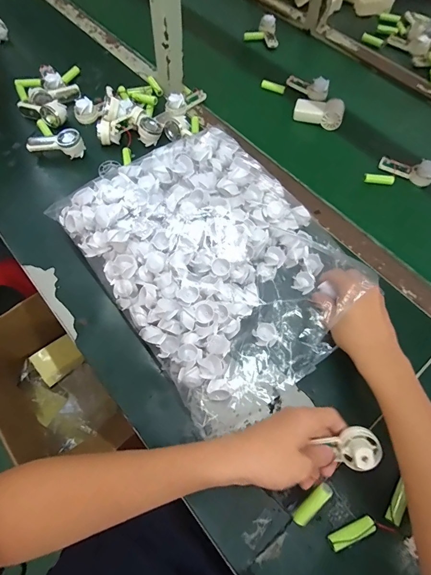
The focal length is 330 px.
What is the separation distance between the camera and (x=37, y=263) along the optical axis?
0.488m

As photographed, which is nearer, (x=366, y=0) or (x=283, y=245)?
(x=283, y=245)

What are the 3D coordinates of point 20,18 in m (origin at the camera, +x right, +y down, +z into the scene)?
(-0.447, -0.616, 0.764)

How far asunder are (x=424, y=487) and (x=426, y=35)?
0.919 meters

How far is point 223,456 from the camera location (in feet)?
0.991

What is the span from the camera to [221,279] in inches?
16.84

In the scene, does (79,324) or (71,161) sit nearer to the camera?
(79,324)

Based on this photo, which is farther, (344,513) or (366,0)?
(366,0)

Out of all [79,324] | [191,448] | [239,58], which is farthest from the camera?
[239,58]

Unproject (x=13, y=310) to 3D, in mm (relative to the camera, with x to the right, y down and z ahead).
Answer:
(-491, 57, 811)

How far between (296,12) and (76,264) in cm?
83.5

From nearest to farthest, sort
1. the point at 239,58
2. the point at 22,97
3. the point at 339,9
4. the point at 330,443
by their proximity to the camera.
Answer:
1. the point at 330,443
2. the point at 22,97
3. the point at 239,58
4. the point at 339,9

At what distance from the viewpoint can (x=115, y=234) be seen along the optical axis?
41.9 cm

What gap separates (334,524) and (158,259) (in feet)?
1.179

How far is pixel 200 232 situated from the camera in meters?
0.450

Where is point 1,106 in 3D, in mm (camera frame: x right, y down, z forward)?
(-414, -350, 646)

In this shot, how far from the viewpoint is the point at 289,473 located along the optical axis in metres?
0.300

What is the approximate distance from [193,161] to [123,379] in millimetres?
309

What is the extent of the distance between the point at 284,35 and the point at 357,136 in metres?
0.336

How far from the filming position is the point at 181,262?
448 millimetres

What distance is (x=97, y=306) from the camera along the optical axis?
0.459 meters

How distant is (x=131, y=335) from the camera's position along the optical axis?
44.2cm

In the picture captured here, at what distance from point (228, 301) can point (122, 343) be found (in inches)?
5.89
